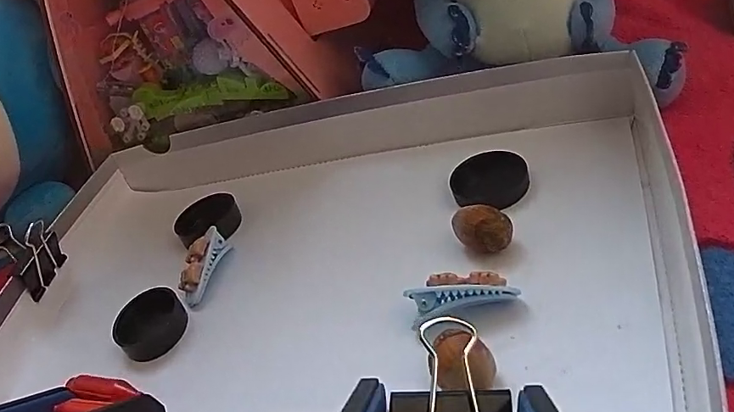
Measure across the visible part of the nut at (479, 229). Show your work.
Real span ≈ 2.2 cm
Edge pixels: (453, 229), (512, 229)
Span in the image = 512 - 453 = 59 px
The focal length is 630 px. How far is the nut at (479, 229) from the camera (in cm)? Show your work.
Distance from the camera = focal length · real span / span in the image = 630 · 2.2 / 59 = 23.5 cm
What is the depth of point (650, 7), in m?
0.344
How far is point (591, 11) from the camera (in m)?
0.272
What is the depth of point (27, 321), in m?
0.265
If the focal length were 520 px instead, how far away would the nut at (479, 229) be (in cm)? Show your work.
Distance from the camera = focal length · real span / span in the image = 520 · 2.2 / 59 = 19.4 cm
